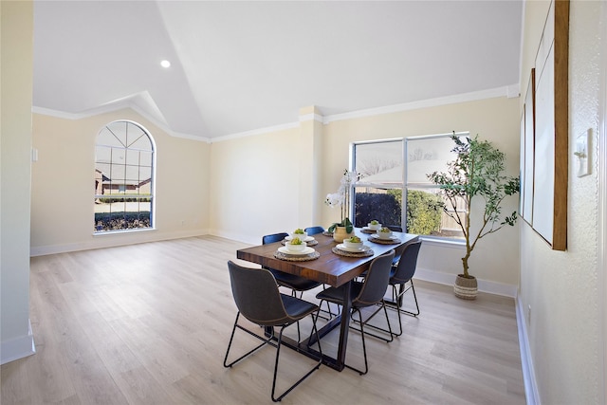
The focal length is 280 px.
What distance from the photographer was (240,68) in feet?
15.6

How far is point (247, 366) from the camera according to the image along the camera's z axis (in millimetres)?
2074

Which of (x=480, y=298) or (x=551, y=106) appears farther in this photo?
(x=480, y=298)

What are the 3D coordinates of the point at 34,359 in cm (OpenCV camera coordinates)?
(-204, 120, 210)

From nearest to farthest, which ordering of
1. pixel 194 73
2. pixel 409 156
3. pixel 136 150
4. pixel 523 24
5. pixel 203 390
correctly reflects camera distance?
pixel 203 390, pixel 523 24, pixel 409 156, pixel 194 73, pixel 136 150

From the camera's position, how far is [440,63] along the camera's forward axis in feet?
11.6

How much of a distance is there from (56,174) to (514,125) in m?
7.52

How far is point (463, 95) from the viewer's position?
12.5 ft

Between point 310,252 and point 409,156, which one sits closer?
point 310,252

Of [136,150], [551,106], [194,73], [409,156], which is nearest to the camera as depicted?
[551,106]

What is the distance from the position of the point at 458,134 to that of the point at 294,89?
267 cm

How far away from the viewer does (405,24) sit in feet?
10.6

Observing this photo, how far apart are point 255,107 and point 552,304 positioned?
537 centimetres

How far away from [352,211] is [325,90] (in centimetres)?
211

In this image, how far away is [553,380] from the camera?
1.21 m

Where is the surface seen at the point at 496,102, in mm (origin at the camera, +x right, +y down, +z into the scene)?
(2517, -1299, 3609)

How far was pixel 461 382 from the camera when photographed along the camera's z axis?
6.31ft

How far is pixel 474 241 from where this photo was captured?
11.9 ft

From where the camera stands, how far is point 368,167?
479 cm

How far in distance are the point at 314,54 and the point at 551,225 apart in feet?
12.3

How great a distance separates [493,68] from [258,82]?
350 centimetres

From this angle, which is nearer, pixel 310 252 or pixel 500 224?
pixel 310 252

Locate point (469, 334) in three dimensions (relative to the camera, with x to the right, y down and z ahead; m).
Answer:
(1.55, 1.22, 2.57)
